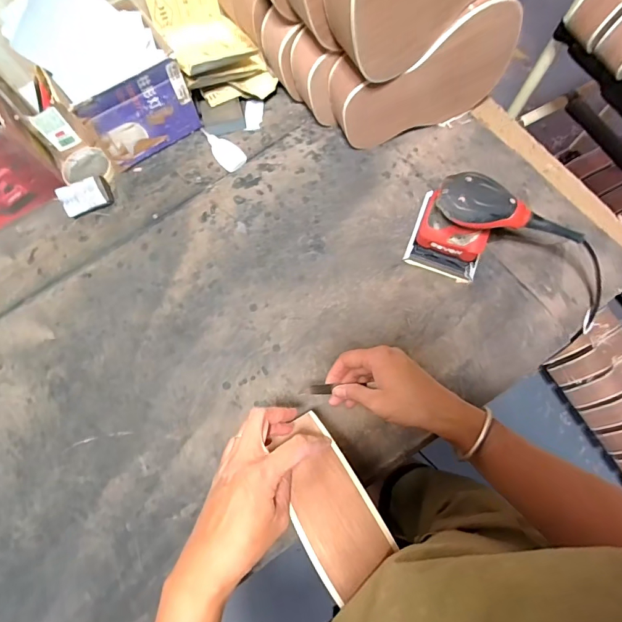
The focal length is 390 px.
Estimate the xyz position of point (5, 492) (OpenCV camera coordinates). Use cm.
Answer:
(-42.2, 25.0, 54.3)

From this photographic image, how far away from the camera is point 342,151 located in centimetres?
68.1

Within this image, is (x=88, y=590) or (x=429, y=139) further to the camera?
(x=429, y=139)

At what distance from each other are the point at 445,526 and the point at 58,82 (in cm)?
82.1

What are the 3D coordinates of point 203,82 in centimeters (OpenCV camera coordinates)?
(-17.7, -37.6, 64.7)

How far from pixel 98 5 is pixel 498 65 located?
1.936ft

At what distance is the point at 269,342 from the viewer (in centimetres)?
59.6

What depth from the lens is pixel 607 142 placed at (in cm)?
98.7

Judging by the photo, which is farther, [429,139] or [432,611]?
[429,139]

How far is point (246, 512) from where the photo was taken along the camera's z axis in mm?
326

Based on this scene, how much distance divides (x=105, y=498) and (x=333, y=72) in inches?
26.78

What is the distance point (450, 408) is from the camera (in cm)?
38.8

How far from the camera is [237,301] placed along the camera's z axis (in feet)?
2.012

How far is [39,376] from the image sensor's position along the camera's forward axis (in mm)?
584

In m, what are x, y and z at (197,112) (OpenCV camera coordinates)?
(-0.194, -0.338, 0.668)

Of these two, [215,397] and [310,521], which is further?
[215,397]

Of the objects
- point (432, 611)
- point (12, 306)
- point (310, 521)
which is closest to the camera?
point (432, 611)

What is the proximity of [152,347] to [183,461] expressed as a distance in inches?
6.85

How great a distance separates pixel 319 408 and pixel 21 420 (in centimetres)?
43.0

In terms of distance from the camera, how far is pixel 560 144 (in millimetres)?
1619

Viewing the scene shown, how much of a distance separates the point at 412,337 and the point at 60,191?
0.601 metres

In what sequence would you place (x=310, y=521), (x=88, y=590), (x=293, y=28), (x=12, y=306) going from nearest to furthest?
(x=310, y=521), (x=88, y=590), (x=293, y=28), (x=12, y=306)

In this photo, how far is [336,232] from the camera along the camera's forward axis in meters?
0.641
